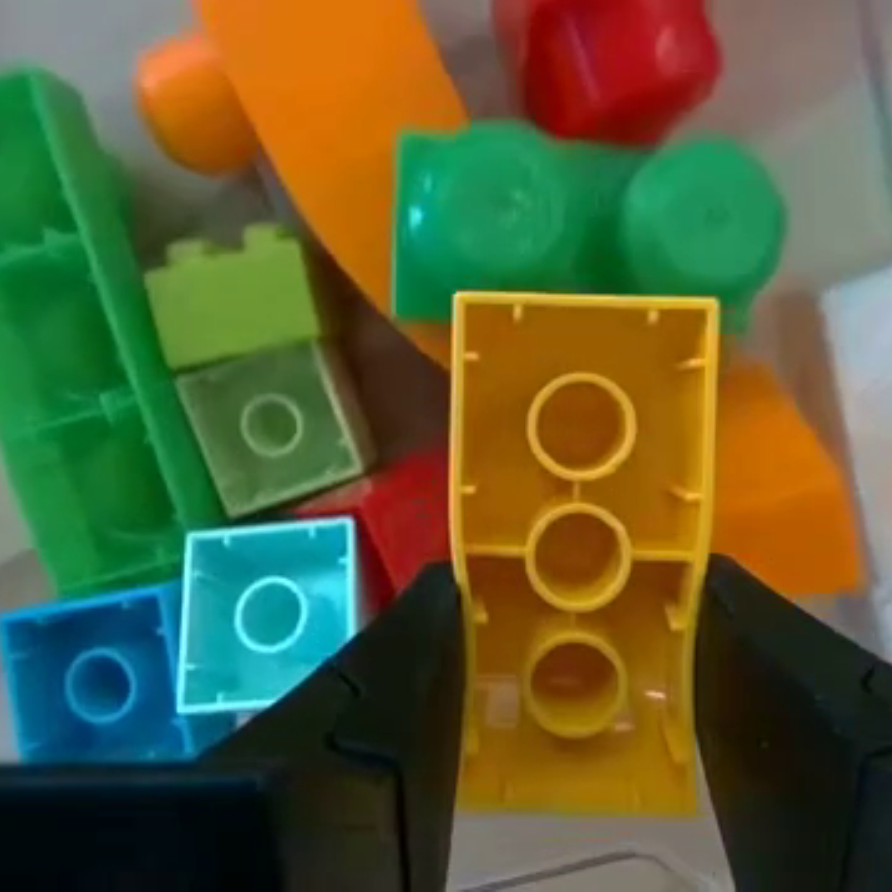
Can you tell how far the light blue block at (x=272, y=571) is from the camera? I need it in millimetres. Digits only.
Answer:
148
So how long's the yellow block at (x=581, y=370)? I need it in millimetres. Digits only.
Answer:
63
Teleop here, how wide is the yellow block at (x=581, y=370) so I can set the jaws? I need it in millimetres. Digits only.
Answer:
30
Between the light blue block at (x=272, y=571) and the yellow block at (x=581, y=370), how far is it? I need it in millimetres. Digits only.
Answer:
78
